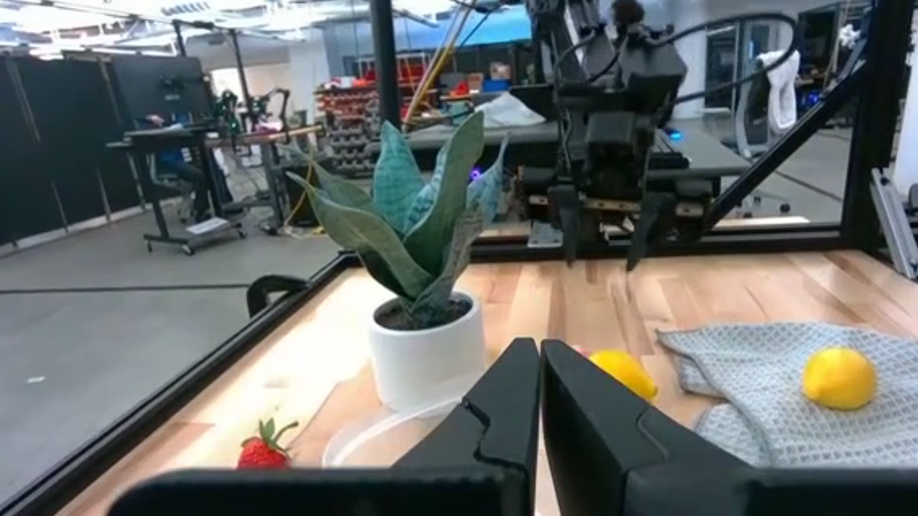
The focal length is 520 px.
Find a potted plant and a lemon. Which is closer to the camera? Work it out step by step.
Potted plant: at (408, 224), depth ~ 40.0 cm
Lemon: at (838, 382), depth ~ 35.1 cm
Comparison: 35.1 < 40.0
Closer to the camera: lemon
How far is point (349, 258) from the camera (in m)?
0.745
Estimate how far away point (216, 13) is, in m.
4.518
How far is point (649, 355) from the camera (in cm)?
47.0
